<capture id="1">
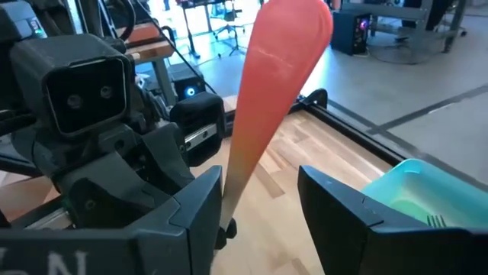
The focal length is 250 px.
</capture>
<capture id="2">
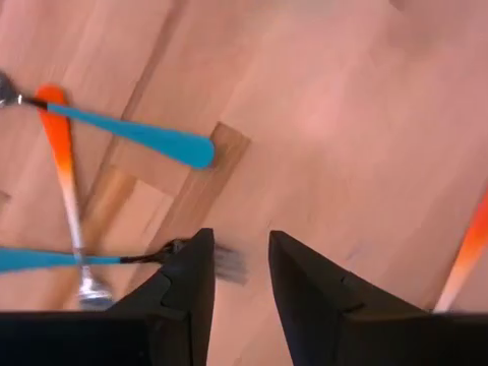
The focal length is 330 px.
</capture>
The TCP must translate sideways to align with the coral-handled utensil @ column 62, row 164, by four inches left.
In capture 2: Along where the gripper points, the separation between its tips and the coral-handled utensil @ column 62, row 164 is three inches.
